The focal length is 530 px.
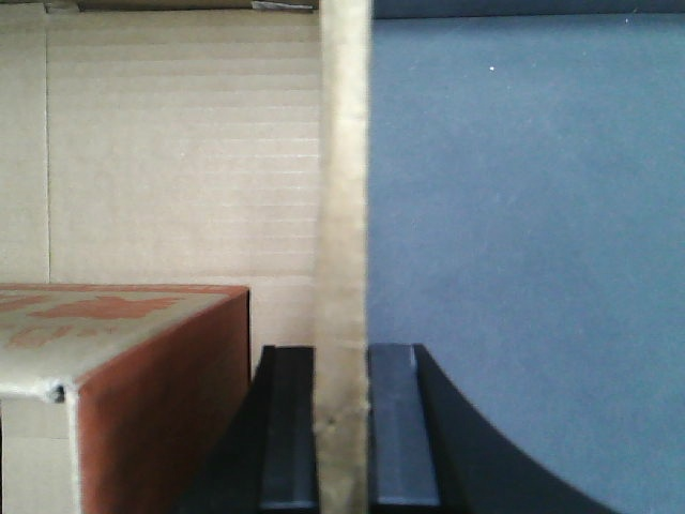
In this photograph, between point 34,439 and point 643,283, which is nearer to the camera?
point 34,439

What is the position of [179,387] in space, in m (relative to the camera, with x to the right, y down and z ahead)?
(-0.047, 0.043, 0.153)

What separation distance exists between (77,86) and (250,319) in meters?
0.15

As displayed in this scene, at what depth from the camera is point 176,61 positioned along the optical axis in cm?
26.9

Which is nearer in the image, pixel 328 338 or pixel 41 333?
pixel 328 338

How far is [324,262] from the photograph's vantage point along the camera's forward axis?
3.10 inches

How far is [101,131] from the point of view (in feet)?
0.88

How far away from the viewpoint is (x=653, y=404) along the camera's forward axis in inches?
18.66

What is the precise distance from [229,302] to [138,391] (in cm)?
8.3

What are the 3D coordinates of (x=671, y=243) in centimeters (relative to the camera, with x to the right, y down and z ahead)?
(33.5, 0.4, 54.2)

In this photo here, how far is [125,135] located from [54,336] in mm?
158

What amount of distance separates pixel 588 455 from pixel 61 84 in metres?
0.49

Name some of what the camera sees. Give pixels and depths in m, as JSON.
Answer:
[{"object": "red printed carton", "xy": [130, 375], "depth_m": 0.124}]

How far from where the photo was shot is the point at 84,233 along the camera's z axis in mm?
265

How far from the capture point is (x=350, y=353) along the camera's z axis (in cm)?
8.0

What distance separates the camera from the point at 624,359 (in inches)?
19.39

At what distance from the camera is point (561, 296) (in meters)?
0.52

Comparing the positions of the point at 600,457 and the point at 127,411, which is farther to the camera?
the point at 600,457
